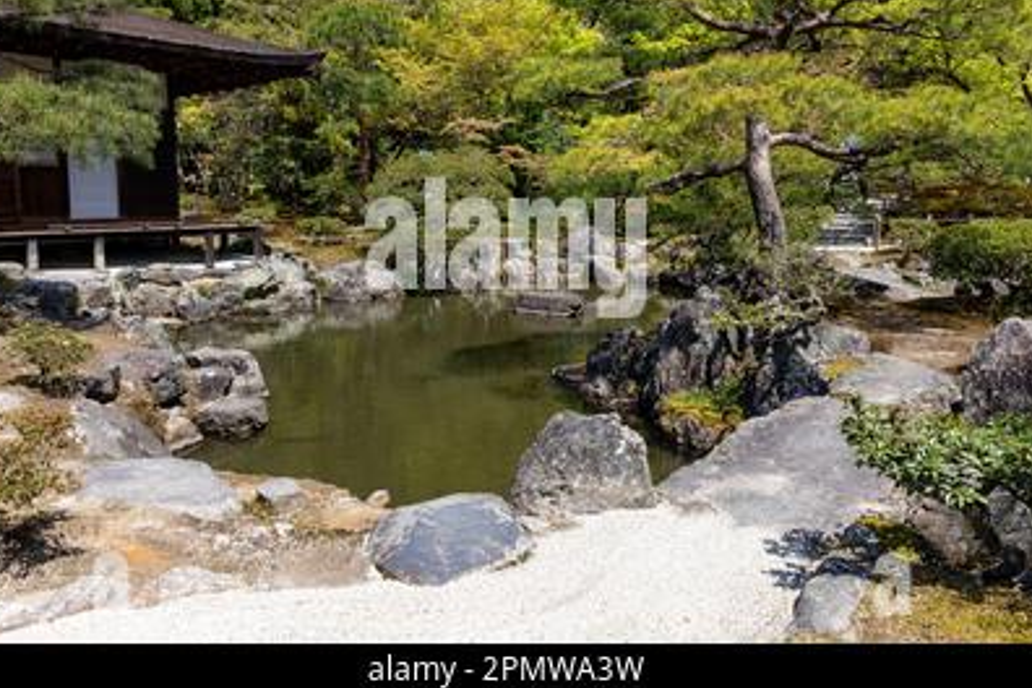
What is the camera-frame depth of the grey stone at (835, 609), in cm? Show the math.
Edges: (795, 604), (862, 604)
Physical size parallel to the image plane ≈ 29.3 cm
Size in pixels = 862 − 795 = 67 px
Focal length ≈ 900 px
Depth = focal length × physical size ÷ size in pixels = 900 × 29.3 ÷ 67 = 393.6 cm
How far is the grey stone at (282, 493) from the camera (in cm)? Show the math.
Edges: (258, 496), (302, 487)
Physical size parallel to the image plane ≈ 29.5 cm
Size in pixels = √((302 − 258)² + (496 − 487)²) = 45 px
Depth = focal length × physical size ÷ size in pixels = 900 × 29.5 ÷ 45 = 590.0 cm
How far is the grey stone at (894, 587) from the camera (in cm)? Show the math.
Edges: (891, 551), (894, 615)
Physical size parallel to the image plane ≈ 28.6 cm
Size in pixels = √((894 − 891)² + (615 − 551)²) = 64 px
Depth = focal length × physical size ÷ size in pixels = 900 × 28.6 ÷ 64 = 402.2 cm
